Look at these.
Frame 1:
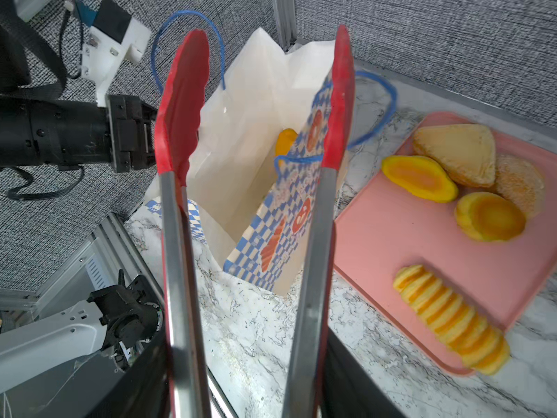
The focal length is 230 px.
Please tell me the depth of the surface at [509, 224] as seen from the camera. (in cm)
40.1 cm.

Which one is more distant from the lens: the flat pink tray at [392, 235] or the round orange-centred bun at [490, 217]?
The flat pink tray.

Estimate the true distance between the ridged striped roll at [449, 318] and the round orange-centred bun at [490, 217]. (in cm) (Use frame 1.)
15.4 cm.

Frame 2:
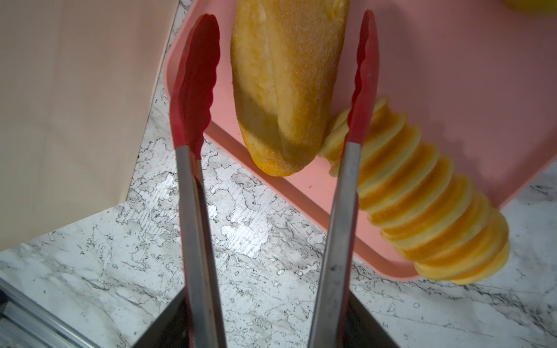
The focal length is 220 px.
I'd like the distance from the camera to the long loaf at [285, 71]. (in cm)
12.1 cm.

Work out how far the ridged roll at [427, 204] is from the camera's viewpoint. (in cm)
14.1 cm.

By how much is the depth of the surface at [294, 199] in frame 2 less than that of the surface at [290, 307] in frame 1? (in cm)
26.3 cm.

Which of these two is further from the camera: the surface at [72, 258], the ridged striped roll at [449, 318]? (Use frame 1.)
The surface at [72, 258].

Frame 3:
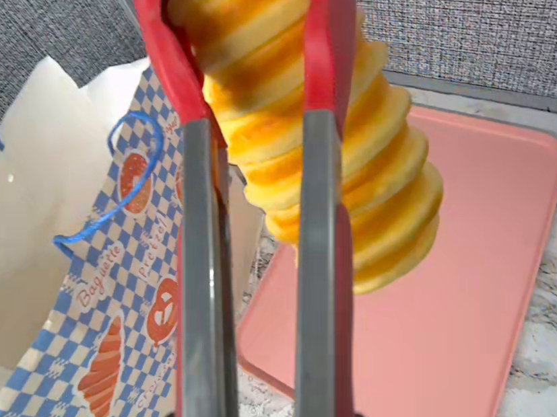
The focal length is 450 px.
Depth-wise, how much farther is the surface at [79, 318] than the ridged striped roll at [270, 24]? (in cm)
20.1 cm.

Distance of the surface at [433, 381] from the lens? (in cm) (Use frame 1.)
38.5 cm.

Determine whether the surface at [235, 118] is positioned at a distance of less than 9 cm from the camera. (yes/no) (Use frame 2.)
No.

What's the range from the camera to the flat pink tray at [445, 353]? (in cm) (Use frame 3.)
46.7 cm.

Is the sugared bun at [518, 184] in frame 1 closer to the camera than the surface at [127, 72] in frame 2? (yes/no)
No.

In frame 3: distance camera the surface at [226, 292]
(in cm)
8.1 cm.

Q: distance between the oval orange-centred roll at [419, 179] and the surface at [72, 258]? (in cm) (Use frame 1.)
83.8 cm.

